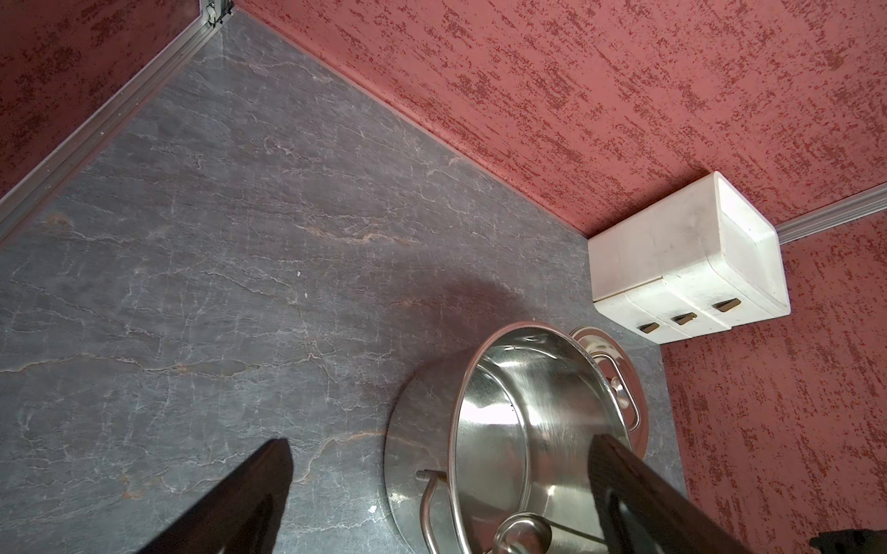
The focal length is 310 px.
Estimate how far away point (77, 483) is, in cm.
25.7
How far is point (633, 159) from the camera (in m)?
0.648
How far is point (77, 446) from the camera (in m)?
0.264
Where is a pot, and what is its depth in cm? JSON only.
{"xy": [497, 418], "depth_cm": 48.4}
